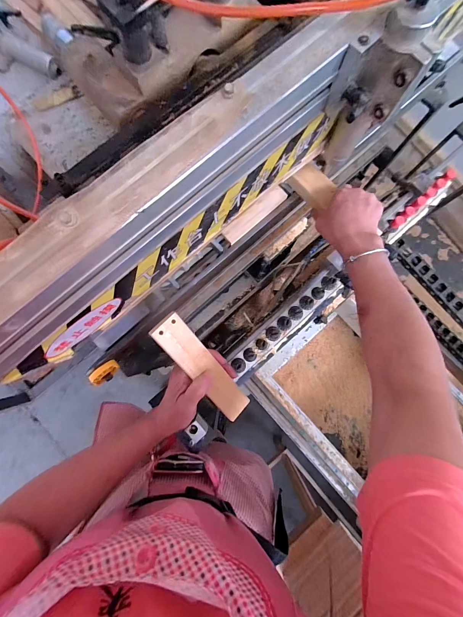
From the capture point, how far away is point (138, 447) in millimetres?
369

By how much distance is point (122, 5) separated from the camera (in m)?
0.360

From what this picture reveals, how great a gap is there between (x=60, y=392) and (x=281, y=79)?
4.746 feet

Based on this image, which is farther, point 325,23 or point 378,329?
point 378,329

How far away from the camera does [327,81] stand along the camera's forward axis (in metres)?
0.278

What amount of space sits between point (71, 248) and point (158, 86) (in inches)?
15.84

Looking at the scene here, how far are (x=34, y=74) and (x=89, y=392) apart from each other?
1.165 metres

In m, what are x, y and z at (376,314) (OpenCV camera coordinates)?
(0.171, 0.007, 0.325)

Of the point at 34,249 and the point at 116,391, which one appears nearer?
the point at 34,249

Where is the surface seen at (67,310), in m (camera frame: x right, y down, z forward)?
(-0.161, 0.002, 0.270)

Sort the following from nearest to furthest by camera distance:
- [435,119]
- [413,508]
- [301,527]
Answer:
[413,508]
[301,527]
[435,119]

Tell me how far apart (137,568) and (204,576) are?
0.049 meters

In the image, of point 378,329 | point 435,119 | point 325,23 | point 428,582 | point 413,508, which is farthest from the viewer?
point 435,119

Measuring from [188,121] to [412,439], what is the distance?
1.118 feet

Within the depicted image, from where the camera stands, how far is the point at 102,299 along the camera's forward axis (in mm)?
304

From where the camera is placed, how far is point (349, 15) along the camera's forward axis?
0.243 meters

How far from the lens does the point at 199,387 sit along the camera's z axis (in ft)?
1.188

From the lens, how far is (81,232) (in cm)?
21.2

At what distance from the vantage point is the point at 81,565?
0.604 feet

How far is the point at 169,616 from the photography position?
0.633 ft

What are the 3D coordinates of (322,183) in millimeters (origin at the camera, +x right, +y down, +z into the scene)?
(148, -204, 449)

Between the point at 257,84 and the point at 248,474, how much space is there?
0.654m

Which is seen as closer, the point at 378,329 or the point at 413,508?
the point at 413,508
